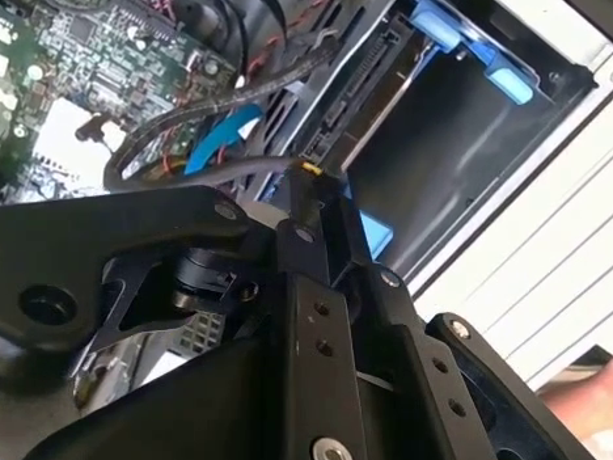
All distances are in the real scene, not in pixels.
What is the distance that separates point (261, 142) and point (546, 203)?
0.779ft

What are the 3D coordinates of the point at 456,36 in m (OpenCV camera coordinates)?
(0.047, -0.060, 0.161)

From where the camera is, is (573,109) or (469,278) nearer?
(573,109)

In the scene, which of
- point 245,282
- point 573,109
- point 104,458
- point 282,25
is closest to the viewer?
point 104,458

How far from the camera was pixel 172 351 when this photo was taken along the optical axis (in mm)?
228

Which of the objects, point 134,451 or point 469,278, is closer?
point 134,451

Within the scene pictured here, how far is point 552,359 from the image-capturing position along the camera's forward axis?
468 mm

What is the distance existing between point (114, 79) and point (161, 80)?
28 millimetres

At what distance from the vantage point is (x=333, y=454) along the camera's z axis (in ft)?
0.222

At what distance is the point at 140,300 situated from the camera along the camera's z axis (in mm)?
104

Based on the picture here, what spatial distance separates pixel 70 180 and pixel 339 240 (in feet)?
0.853

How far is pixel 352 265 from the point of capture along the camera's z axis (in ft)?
0.417

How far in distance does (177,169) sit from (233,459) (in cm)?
23.3

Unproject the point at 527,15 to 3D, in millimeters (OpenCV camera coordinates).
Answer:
(64, -62, 150)

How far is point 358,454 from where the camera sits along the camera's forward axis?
6.9 cm

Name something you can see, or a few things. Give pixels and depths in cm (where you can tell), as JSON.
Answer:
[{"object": "black wire", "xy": [215, 174]}, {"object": "disk", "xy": [359, 93], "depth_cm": 18.1}]

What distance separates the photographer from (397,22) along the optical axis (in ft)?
0.552

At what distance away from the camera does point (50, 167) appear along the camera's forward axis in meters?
0.331
